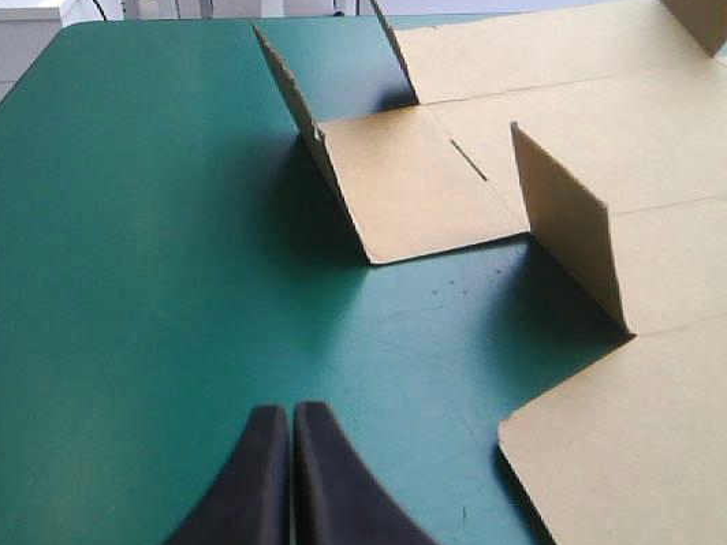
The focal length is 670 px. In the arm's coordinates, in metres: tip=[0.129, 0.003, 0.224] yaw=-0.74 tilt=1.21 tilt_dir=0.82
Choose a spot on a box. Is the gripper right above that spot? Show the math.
Box: at (427, 187)
Where the gripper would land: below the picture
Offset right in the picture: about 0.102 m
Offset up in the picture: about 0.319 m
Picture right, in the arm's axes = (cos(yaw), sin(yaw)) = (cos(-0.74), sin(-0.74)) = (0.738, -0.674)
Picture up, in the arm's axes = (-sin(yaw), cos(yaw)) = (0.674, 0.738)
Move = offset right * picture right + offset up * picture up = 0.102 * (0.738, -0.674) + 0.319 * (0.674, 0.738) = (0.290, 0.167) m
Goal = tip + move = (0.129, 0.003) + (0.290, 0.167) = (0.419, 0.170) m
Length of the move = sqrt(0.290^2 + 0.167^2) = 0.335 m
Lined up (within 0.02 m)? 0.335 >= 0.02, so no
